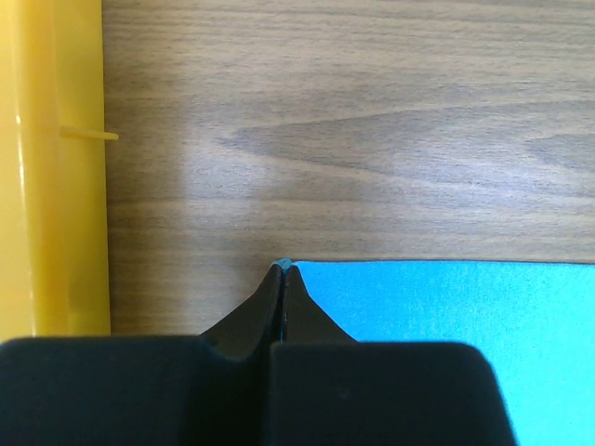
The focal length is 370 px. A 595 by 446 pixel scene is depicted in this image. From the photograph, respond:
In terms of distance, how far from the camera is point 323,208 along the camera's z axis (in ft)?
0.488

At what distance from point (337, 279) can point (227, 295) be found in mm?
47

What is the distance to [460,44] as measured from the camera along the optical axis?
5.41 inches

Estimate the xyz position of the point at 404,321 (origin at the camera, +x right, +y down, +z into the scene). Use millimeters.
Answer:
(45, 41, 157)

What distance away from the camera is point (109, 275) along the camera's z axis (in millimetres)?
152

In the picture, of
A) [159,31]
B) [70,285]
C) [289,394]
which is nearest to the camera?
[289,394]

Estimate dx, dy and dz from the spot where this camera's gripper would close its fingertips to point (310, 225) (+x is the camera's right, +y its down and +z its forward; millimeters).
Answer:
(11, -20, 1)

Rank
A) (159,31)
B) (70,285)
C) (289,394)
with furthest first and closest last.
(159,31) → (70,285) → (289,394)

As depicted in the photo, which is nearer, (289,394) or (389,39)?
(289,394)

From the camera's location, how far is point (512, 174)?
147 mm

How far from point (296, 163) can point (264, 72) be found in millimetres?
36

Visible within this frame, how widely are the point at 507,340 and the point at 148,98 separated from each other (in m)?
0.181

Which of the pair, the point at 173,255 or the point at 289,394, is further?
the point at 173,255

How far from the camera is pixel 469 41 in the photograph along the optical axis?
137mm

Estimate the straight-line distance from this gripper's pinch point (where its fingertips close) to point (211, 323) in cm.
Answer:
4.0

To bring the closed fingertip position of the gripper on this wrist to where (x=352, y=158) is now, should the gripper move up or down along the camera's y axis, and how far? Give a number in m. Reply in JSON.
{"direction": "up", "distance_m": 0.046}

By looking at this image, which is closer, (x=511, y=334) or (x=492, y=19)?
(x=492, y=19)

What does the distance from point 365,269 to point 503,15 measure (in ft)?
0.363

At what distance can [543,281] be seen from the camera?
155mm

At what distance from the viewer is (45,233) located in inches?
3.47

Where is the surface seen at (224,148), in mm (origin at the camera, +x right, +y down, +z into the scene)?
(-30, -31, 143)

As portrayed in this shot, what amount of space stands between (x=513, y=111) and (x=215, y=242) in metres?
0.131

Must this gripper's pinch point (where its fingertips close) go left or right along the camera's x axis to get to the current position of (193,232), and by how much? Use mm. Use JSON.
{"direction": "left", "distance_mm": 37}

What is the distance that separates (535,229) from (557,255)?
0.053 ft

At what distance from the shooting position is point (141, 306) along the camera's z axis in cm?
15.5

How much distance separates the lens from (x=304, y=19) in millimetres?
135

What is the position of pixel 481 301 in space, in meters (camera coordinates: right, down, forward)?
(0.078, 0.032, 0.156)
